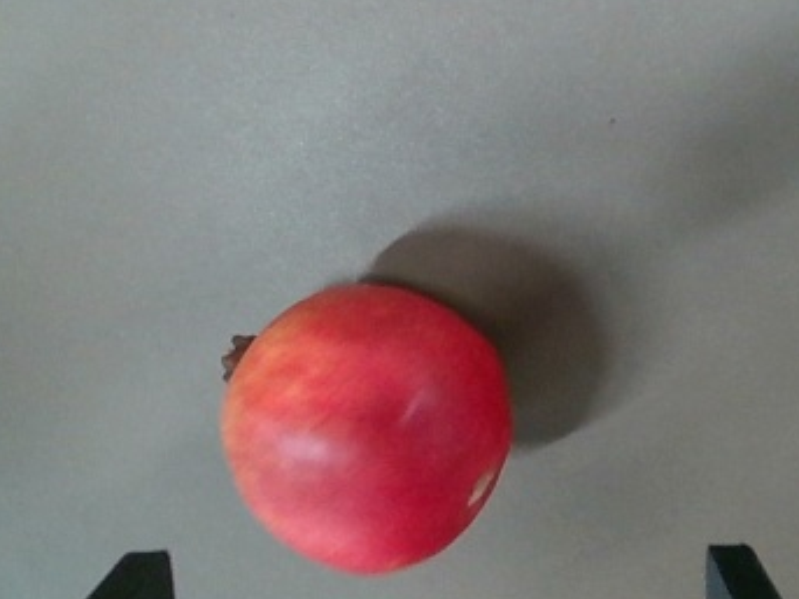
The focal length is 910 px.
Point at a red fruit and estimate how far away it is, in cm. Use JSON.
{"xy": [364, 411], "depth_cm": 21.8}
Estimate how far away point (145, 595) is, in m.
0.138
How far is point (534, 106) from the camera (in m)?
0.244
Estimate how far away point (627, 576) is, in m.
0.285
